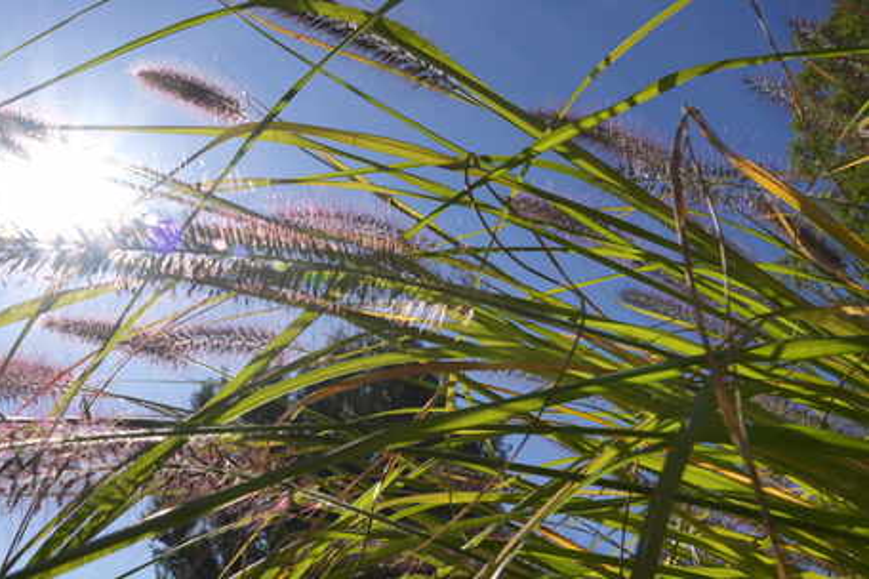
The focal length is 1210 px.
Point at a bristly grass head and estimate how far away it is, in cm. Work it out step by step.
Position in the image: (168, 339)
Edges: (44, 326), (265, 343)
Apparent size = √((265 − 44)² + (343 − 326)²) = 222 px
Physical size ≈ 10.8 cm
Distance = focal length × physical size ÷ apparent size = 1210 × 10.8 ÷ 222 = 58.9 cm
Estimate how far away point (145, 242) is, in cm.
39.1
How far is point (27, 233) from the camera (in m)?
0.397
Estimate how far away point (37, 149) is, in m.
0.472
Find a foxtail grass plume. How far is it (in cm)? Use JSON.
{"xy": [218, 261], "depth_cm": 39.6}
